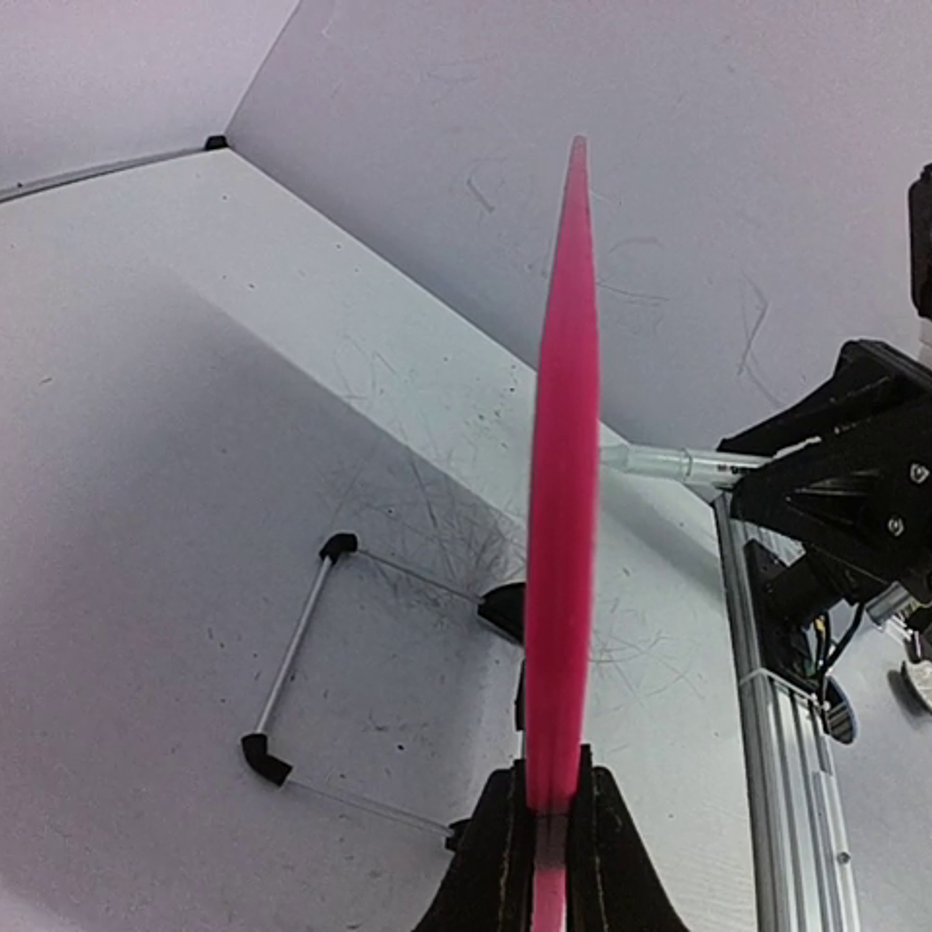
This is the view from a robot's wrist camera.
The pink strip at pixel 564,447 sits 6.1 centimeters from the gripper's fingertips.
